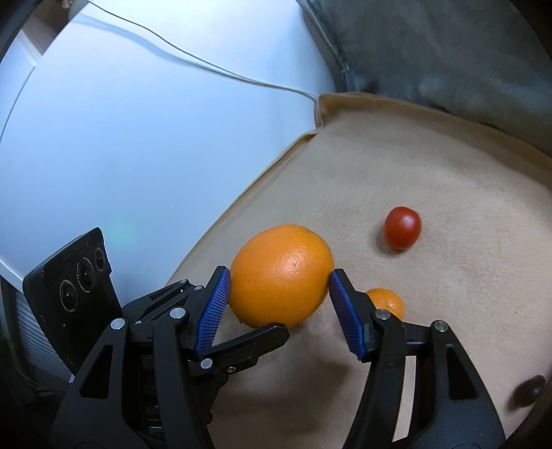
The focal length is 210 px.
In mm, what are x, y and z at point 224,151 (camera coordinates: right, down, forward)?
(-67, -84, 253)

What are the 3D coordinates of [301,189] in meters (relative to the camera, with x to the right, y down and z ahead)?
(0.028, -0.034, 0.244)

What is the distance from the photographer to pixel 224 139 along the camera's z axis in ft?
0.805

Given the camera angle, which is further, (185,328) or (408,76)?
(408,76)

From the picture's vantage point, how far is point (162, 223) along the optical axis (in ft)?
0.835

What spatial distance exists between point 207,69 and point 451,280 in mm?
308

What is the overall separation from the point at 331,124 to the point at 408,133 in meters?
0.119

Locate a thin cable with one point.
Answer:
[230, 73]

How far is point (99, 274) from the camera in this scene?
11.3 cm

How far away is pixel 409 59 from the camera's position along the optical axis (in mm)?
149

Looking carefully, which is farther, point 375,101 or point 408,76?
point 375,101

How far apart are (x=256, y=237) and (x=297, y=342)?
0.305 ft

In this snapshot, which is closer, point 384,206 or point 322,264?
point 322,264

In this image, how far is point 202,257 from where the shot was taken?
11.02 inches

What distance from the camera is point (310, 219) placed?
214 mm

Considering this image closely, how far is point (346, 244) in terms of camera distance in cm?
17.7

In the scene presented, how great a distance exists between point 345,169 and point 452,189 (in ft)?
0.391

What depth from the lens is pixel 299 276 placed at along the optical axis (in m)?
0.108
